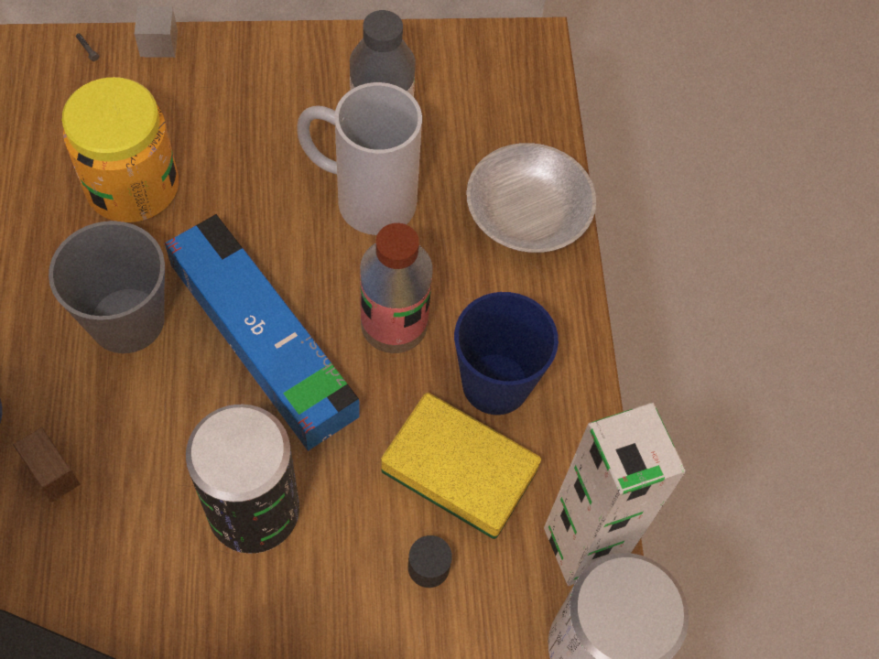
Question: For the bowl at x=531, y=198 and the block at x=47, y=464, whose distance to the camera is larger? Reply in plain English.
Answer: It's the bowl.

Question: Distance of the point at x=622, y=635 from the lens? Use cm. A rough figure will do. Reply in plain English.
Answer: Its depth is about 73 centimetres.

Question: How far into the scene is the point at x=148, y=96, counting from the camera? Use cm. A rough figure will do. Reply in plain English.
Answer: Around 90 centimetres.

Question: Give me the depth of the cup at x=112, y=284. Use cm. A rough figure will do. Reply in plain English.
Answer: That's 93 centimetres.

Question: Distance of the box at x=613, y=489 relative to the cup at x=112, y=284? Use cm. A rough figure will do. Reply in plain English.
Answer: Best guess: 45 centimetres.

